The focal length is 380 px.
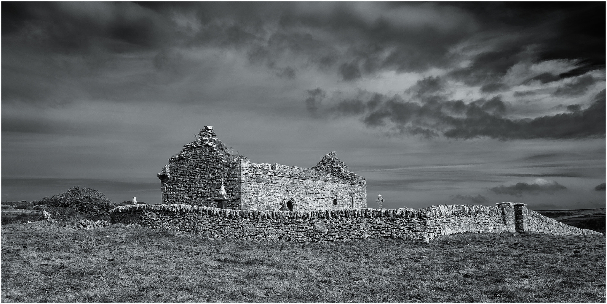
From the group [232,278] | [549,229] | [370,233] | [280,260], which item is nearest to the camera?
[232,278]

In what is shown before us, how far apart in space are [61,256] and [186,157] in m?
13.7

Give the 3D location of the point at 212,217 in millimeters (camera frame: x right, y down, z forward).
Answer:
(-4409, 3172, 18438)

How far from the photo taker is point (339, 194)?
31.0 meters

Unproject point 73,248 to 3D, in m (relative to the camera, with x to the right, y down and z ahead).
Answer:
(-8.36, 3.49, 13.79)

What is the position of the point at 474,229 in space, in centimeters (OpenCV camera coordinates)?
(803, 361, 1784)

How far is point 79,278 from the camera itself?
9.80 metres

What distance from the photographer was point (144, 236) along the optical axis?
17906mm

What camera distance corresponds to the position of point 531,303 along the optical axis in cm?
818

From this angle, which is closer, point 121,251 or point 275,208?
point 121,251

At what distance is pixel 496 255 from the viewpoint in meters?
13.4

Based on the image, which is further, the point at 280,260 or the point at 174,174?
the point at 174,174

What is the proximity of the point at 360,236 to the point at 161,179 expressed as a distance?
1617 centimetres

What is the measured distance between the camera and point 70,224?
2145cm

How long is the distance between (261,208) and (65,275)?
555 inches

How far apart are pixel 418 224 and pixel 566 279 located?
6.12 m

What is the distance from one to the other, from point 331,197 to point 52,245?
1956 centimetres

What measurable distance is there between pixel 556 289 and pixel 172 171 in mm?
22819

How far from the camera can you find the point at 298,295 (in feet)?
29.8

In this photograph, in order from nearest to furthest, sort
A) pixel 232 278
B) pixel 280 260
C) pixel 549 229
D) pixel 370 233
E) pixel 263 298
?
1. pixel 263 298
2. pixel 232 278
3. pixel 280 260
4. pixel 370 233
5. pixel 549 229

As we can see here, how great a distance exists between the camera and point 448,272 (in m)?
11.2

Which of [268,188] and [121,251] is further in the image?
[268,188]

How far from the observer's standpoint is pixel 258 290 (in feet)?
30.9
